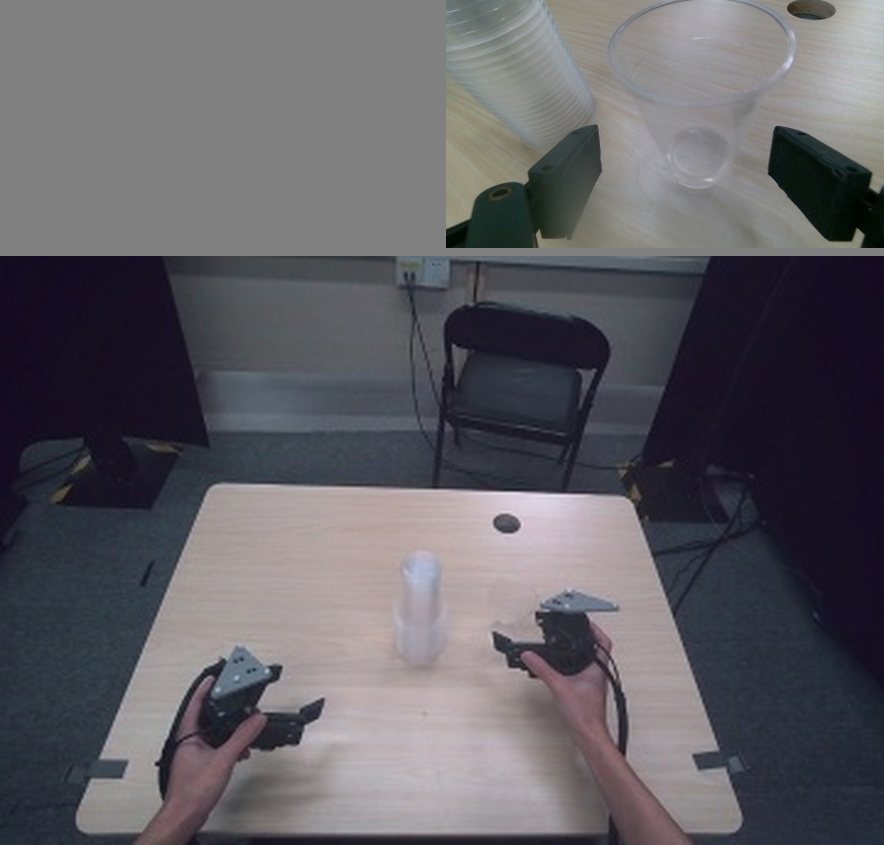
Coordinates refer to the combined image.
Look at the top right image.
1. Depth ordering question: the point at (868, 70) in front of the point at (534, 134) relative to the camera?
No.
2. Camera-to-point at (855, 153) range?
0.147 m.
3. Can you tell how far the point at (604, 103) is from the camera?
0.203 m.
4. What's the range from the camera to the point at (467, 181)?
0.170 m.
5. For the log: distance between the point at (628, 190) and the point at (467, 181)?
0.128 m.
